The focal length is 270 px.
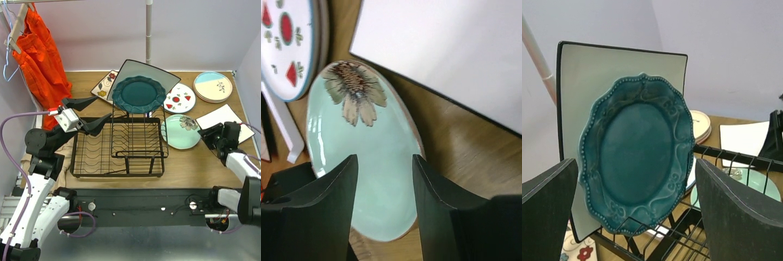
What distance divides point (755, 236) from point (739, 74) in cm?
89.4

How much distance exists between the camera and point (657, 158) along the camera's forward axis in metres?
0.37

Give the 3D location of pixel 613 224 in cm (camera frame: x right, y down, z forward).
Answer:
(-4.4, 10.5, 29.6)

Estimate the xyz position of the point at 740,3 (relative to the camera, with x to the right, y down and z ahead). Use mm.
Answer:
(257, -369, 775)

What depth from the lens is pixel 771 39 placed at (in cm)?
77.9

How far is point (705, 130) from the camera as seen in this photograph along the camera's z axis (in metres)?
0.86

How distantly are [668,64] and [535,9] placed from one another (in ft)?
1.44

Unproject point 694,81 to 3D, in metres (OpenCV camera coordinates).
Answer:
(0.159, -0.187, 1.011)

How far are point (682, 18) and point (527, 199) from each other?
91.8 cm

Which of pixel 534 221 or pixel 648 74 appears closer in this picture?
pixel 534 221

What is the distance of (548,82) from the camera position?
474 mm

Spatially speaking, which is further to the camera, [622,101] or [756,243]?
[622,101]

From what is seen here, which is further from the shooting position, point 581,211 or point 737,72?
point 737,72

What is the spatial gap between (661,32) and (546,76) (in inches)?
24.14

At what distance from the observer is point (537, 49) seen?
0.45m

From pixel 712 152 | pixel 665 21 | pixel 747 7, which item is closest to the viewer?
pixel 712 152

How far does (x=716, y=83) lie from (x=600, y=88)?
735 mm

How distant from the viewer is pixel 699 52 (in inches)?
36.75

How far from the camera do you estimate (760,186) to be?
61.6 centimetres

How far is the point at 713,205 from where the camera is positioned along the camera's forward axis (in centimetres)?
11.2

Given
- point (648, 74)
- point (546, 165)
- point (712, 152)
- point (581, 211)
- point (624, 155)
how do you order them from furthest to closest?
point (546, 165) → point (712, 152) → point (648, 74) → point (624, 155) → point (581, 211)

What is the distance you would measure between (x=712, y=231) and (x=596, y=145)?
0.20m

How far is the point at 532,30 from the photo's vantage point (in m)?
0.63
